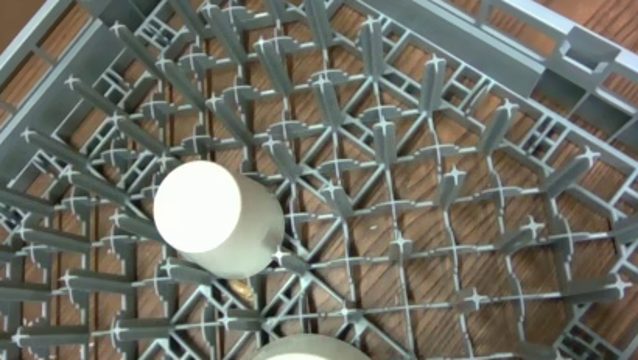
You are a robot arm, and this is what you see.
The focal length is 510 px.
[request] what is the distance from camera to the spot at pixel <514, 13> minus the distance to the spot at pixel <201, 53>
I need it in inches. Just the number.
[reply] -4.1
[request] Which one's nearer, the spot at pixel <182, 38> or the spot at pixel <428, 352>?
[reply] spot at pixel <428, 352>
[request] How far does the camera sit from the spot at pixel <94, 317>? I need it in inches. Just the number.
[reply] 16.1
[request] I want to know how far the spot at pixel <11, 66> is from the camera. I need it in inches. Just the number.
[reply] 14.6
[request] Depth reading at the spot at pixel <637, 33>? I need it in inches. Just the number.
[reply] 16.2
